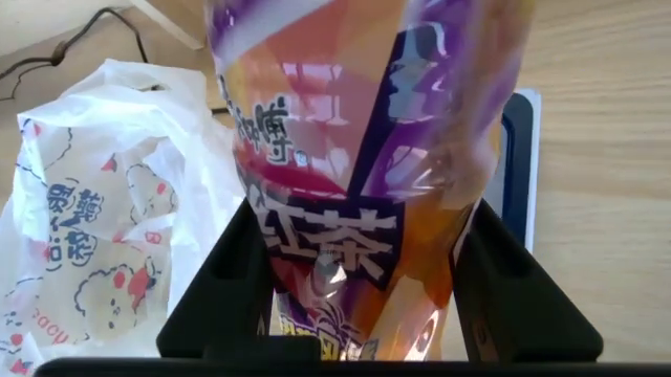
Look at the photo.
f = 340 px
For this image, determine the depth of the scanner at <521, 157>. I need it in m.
Approx. 0.162 metres
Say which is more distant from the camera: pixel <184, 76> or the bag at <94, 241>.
The bag at <94, 241>
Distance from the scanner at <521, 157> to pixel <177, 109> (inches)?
Approx. 8.8 inches
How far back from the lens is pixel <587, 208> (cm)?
Approx. 20.3 centimetres
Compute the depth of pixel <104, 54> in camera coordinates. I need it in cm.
Approx. 47.3 centimetres
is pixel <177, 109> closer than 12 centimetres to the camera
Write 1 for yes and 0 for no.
0
